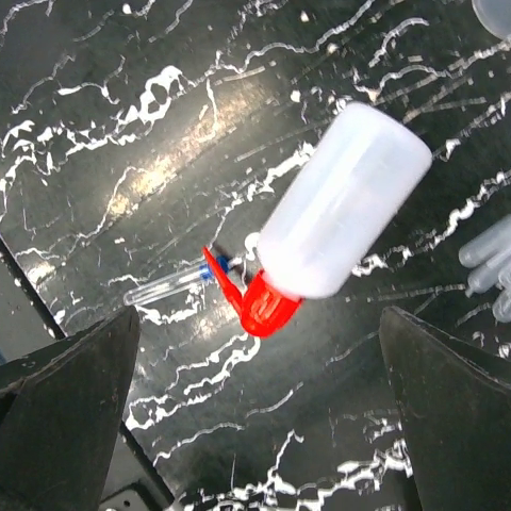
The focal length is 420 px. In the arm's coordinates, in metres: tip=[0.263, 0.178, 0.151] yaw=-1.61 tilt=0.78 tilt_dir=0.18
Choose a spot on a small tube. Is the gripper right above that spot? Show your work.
Small tube: at (510, 302)
Going straight down, the gripper lands at: (294, 276)
Gap right in the picture ~ 0.129 m
Gap up in the picture ~ -0.021 m
Picture right, in the arm's axes = (cos(yaw), sin(yaw)) = (cos(-1.61), sin(-1.61)) = (-0.039, -0.999)
Picture up, in the arm's axes = (-sin(yaw), cos(yaw)) = (0.999, -0.039)
Move = gap right * picture right + gap up * picture up = 0.129 * (-0.039, -0.999) + (-0.021) * (0.999, -0.039) = (-0.026, -0.128) m
Goal = tip + move = (0.263, 0.178) + (-0.026, -0.128) = (0.237, 0.050) m
Length of the move = sqrt((-0.026)**2 + (-0.128)**2) = 0.131 m
Lined up (within 0.02 m)? 0.131 >= 0.02, so no
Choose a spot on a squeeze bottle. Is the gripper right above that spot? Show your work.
Squeeze bottle: at (368, 162)
Going straight down, the gripper lands at: (294, 276)
Gap right in the picture ~ 0.041 m
Gap up in the picture ~ 0.062 m
Picture right, in the arm's axes = (cos(yaw), sin(yaw)) = (cos(-1.61), sin(-1.61)) = (-0.039, -0.999)
Picture up, in the arm's axes = (-sin(yaw), cos(yaw)) = (0.999, -0.039)
Move = gap right * picture right + gap up * picture up = 0.041 * (-0.039, -0.999) + 0.062 * (0.999, -0.039) = (0.060, -0.043) m
Goal = tip + move = (0.263, 0.178) + (0.060, -0.043) = (0.323, 0.135) m
Length of the move = sqrt(0.060**2 + (-0.043)**2) = 0.074 m
Lined up (within 0.02 m)? 0.074 >= 0.02, so no
